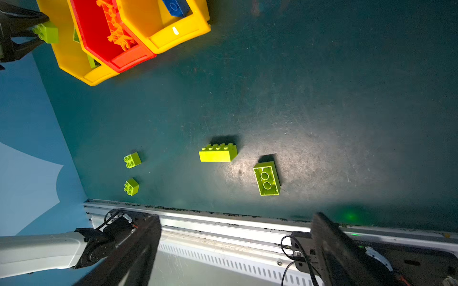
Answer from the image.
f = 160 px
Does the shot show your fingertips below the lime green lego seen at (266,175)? Yes.
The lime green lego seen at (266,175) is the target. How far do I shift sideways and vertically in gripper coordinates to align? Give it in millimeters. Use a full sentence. The alignment correction needed for the lime green lego seen at (266,175) in the end effector's frame is 63mm to the right and 93mm down.
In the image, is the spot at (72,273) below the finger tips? Yes.
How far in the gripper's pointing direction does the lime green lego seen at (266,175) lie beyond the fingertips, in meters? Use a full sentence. Measured along the approach axis, the fingertips are short of the lime green lego seen at (266,175) by 0.146m.
